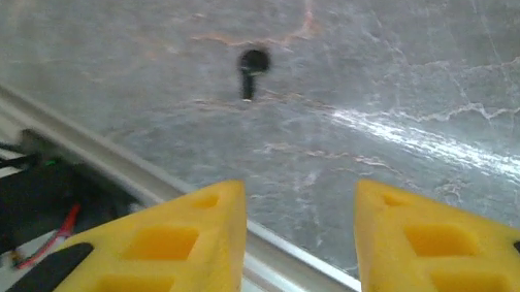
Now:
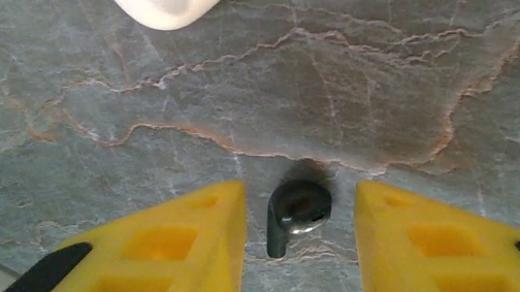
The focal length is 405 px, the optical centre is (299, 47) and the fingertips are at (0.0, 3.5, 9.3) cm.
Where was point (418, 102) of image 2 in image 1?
[297, 2]
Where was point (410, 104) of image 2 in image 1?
[294, 3]
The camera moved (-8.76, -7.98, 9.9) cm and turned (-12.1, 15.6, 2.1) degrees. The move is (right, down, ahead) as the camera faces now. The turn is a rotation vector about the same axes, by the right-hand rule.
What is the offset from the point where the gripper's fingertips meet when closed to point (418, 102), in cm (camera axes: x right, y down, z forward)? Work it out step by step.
Match in image 1: (297, 2)
Lens distortion: small
With the camera's turn undone = (297, 2) rotated by (12.1, -15.6, -2.1) degrees = (177, -90)
Disparity in x = 177 - 418 = -241 px
Pixels from centre = 177 - 299 = -122 px
Depth = (focal length * move right - pixels from centre * move ahead) / disparity = (405 * (-8.76) - (-122) * 9.9) / (-241) = (-3547.8 - (-1207.8)) / (-241) = -2340 / (-241) = 9.7 cm
Right of the camera = (x - centre x) * depth / focal length = (418 - 299) * 9.7 / 405 = 2.9 cm
Down from the camera = (y - centre y) * depth / focal length = (102 - 47) * 9.7 / 405 = 1.3 cm
From the fingertips = (right, down, depth) - fingertips = (2.9, 1.3, 9.7) - (0.0, 3.5, 9.3) = (2.9, -2.2, 0.4) cm
If I closed now, would that point be between the fingertips? maybe
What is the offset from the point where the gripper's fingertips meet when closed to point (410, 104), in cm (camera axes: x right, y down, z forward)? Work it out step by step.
Match in image 1: (294, 3)
Lens distortion: small
With the camera's turn undone = (294, 3) rotated by (12.1, -15.6, -2.1) degrees = (174, -89)
Disparity in x = 174 - 410 = -236 px
Pixels from centre = 174 - 299 = -125 px
Depth = (focal length * move right - pixels from centre * move ahead) / disparity = (405 * (-8.76) - (-125) * 9.9) / (-236) = (-3547.8 - (-1237.5)) / (-236) = -2310.3 / (-236) = 9.8 cm
Right of the camera = (x - centre x) * depth / focal length = (410 - 299) * 9.8 / 405 = 2.7 cm
Down from the camera = (y - centre y) * depth / focal length = (104 - 47) * 9.8 / 405 = 1.4 cm
From the fingertips = (right, down, depth) - fingertips = (2.7, 1.4, 9.8) - (0.0, 3.5, 9.3) = (2.7, -2.1, 0.5) cm
If I closed now, would that point be between the fingertips? maybe
